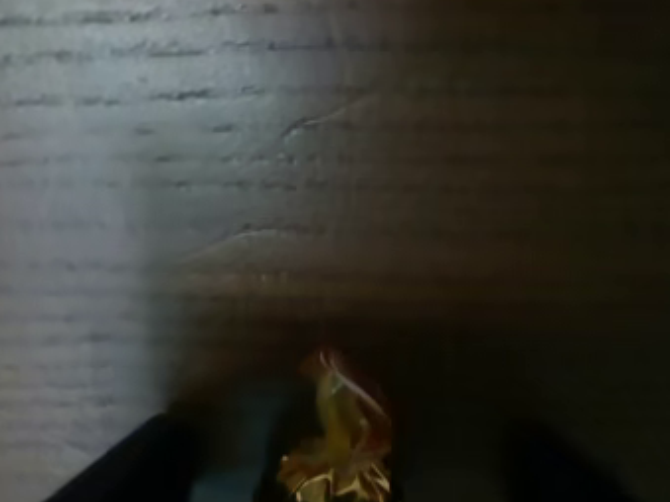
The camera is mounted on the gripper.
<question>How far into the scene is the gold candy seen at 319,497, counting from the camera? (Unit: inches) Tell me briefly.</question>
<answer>Roughly 3 inches from the viewpoint.</answer>
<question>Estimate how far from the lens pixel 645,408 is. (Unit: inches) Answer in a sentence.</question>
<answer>It's 4 inches away.</answer>
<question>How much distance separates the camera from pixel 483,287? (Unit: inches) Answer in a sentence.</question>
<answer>The camera is 4 inches from pixel 483,287.</answer>
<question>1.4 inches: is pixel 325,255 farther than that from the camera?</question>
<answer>Yes.</answer>
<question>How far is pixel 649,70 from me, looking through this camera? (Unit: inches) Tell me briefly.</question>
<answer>Looks like 3 inches.</answer>
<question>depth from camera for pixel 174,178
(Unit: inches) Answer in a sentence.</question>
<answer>That's 3 inches.</answer>
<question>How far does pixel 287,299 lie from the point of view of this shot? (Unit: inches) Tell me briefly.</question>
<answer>4 inches, roughly.</answer>
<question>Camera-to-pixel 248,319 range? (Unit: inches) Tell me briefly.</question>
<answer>Maybe 4 inches.</answer>
